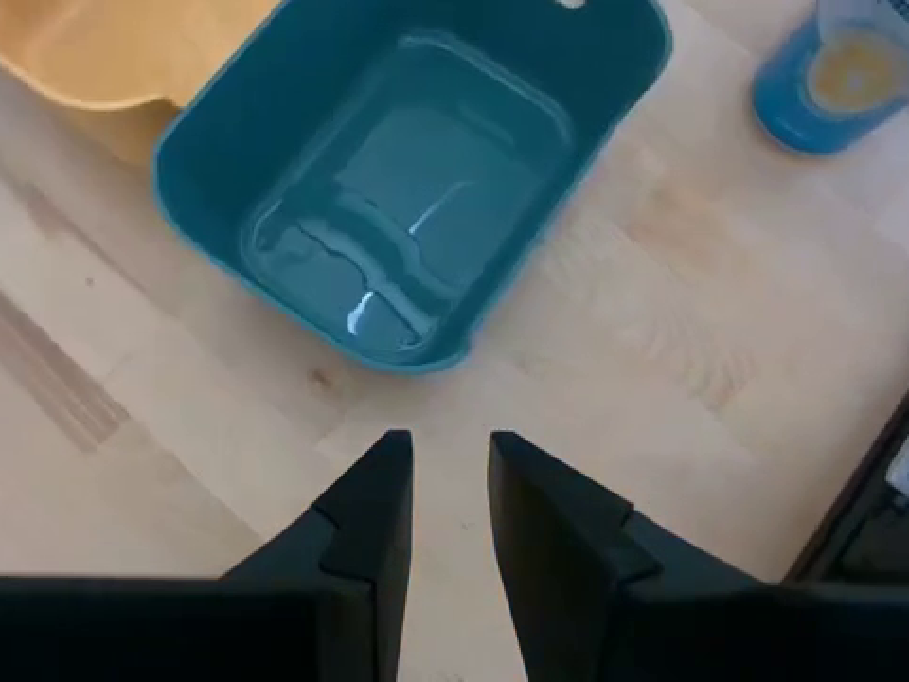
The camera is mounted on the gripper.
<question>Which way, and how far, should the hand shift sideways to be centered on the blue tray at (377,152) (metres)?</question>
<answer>Left: 0.019 metres.</answer>
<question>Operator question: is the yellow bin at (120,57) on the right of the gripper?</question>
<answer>No.</answer>
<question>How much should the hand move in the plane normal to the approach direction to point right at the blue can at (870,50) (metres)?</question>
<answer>Right: 0.198 metres, up: 0.084 metres.</answer>
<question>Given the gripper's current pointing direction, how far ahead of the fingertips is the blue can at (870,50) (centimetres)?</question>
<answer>20.0 centimetres.</answer>
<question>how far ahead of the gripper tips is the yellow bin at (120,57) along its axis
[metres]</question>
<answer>0.265 metres.</answer>
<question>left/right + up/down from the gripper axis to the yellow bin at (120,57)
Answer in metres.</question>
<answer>Left: 0.158 metres, up: 0.086 metres.</answer>
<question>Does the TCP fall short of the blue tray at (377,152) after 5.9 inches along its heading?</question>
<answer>Yes.</answer>
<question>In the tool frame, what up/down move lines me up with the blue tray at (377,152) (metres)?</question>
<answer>Up: 0.038 metres.</answer>
